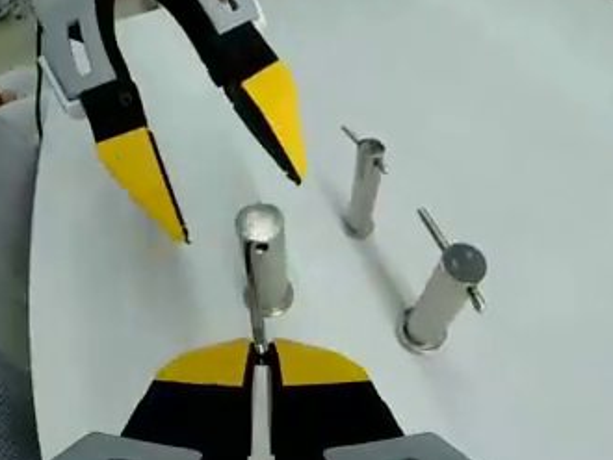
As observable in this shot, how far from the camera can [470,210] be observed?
0.24 meters

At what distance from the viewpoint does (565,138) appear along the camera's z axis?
0.942ft

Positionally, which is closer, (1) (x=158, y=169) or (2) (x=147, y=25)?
(1) (x=158, y=169)

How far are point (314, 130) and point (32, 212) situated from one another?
0.22 m

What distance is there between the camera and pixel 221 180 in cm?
25.6

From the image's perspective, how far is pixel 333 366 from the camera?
3.97 inches

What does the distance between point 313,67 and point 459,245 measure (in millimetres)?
261

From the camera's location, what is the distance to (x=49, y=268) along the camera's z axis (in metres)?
0.21

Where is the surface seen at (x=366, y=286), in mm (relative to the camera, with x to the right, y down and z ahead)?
(33, 31, 208)

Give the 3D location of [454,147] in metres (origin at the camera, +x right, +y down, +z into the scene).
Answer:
(0.112, -0.058, 0.278)

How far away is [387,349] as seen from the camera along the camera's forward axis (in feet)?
0.61

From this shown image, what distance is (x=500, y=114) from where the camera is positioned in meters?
0.31

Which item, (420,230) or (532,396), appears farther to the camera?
(420,230)

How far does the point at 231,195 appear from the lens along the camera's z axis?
0.25 meters

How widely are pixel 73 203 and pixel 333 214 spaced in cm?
17.8

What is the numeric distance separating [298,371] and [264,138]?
3.67 inches

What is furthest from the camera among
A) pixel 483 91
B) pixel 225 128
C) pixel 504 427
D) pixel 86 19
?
pixel 483 91

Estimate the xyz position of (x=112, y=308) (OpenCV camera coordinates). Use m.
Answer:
(-0.103, 0.046, 0.194)

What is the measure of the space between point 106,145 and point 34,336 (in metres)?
0.13

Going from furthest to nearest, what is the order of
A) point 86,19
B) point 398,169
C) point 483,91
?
point 483,91
point 398,169
point 86,19

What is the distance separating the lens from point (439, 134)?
0.943 ft

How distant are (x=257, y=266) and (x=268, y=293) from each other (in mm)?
24

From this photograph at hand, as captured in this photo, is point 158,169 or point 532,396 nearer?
point 158,169
